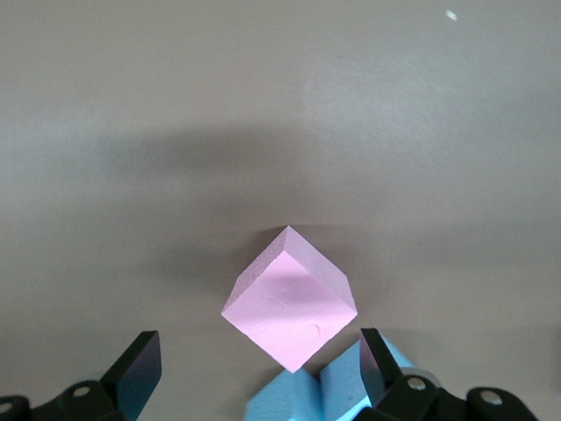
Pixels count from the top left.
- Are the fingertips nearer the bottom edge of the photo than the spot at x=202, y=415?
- No
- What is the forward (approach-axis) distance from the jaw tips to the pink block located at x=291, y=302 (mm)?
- 47 mm
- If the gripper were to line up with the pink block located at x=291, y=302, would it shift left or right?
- Right
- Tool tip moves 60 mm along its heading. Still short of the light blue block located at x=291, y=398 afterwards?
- Yes
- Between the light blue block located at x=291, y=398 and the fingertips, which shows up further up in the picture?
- The fingertips
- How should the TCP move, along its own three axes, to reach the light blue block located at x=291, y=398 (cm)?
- Right: 1.8 cm; down: 8.8 cm; forward: 7.6 cm
